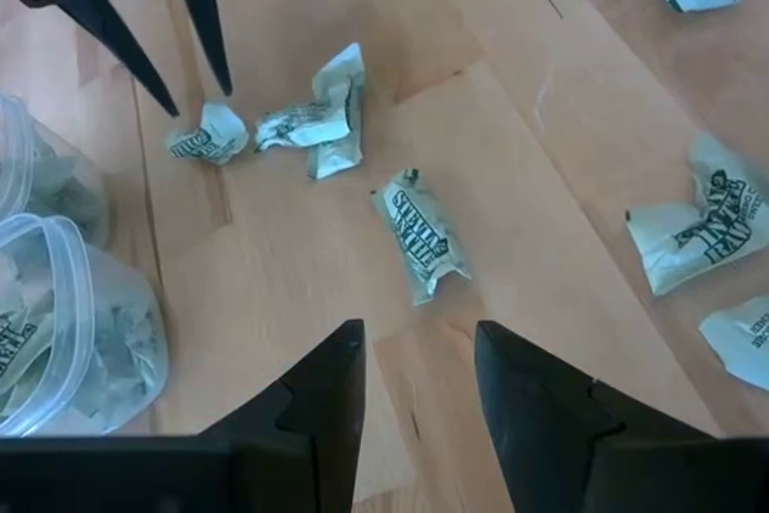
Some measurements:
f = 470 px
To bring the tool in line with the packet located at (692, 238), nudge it right.
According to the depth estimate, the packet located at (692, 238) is 14 cm from the camera.
